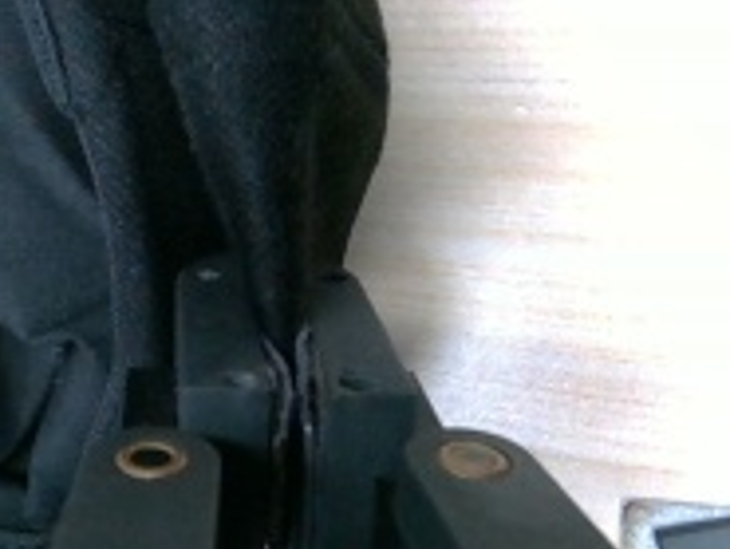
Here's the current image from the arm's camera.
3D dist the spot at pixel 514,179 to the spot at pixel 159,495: 11.9 cm
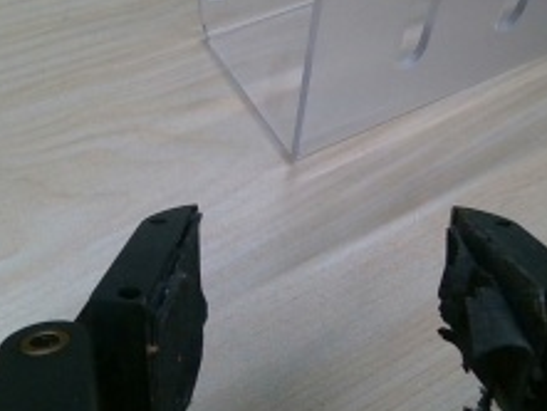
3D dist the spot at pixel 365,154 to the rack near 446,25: 4.6 cm
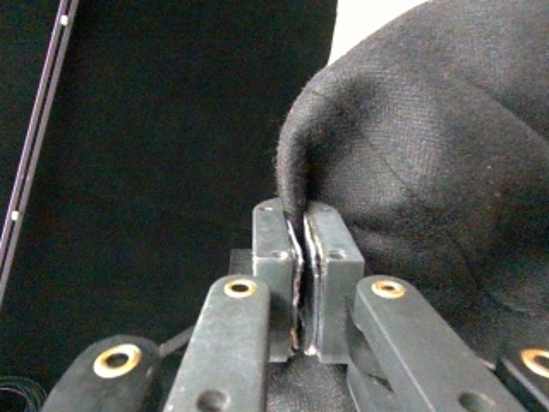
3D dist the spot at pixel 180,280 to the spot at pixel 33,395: 55.7 cm
